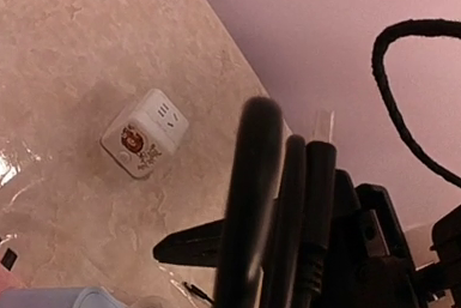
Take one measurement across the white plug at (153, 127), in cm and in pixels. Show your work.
Actual size ≈ 7.8 cm
Edge pixels: (117, 161), (176, 106)
Apparent size = √((176 - 117)² + (161 - 106)²) = 81 px
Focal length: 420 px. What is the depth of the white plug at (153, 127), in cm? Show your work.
Depth = focal length · actual size / apparent size = 420 · 7.8 / 81 = 40.4 cm
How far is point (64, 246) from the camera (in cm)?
32.3
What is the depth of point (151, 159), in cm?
38.7
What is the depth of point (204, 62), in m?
0.594
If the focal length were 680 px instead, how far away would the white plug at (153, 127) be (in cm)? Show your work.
Depth = focal length · actual size / apparent size = 680 · 7.8 / 81 = 65.5 cm
